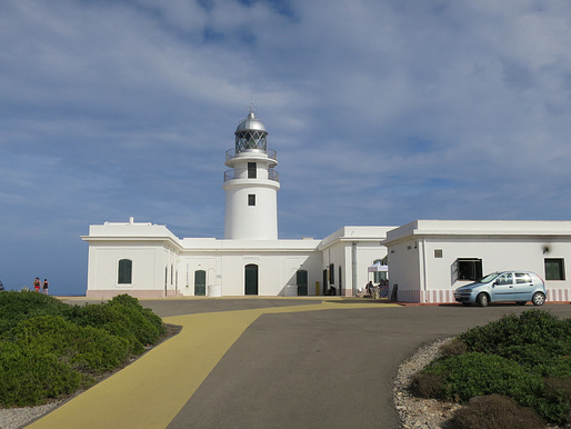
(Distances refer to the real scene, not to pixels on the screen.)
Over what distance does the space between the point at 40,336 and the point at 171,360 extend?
229 cm

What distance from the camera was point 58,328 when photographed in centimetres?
926

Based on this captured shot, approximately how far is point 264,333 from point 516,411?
7.78m

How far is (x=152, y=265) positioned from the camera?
1227 inches

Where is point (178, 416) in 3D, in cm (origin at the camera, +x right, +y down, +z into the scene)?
(-126, 237, 657)

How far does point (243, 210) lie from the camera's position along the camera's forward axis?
127ft

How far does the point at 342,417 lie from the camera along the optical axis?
21.0 feet

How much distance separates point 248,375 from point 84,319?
4.52 metres

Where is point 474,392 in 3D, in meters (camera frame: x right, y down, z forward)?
(2.28, 2.15, 6.64)

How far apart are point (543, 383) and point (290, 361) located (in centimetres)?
418

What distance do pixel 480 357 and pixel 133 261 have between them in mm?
26060

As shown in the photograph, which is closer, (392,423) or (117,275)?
(392,423)

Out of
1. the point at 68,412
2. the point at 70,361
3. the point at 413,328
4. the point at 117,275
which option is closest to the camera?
the point at 68,412

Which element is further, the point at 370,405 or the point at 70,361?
the point at 70,361

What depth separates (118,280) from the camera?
31477 millimetres

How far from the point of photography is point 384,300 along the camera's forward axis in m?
26.8

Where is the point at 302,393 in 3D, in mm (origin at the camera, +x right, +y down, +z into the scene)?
(230, 2379, 7363)

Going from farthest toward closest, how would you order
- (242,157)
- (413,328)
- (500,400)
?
(242,157) > (413,328) > (500,400)

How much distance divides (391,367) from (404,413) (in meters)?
2.39

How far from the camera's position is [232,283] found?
3690cm

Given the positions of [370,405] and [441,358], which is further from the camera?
[441,358]

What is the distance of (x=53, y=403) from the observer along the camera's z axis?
7546 mm

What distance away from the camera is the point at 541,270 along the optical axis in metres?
24.9
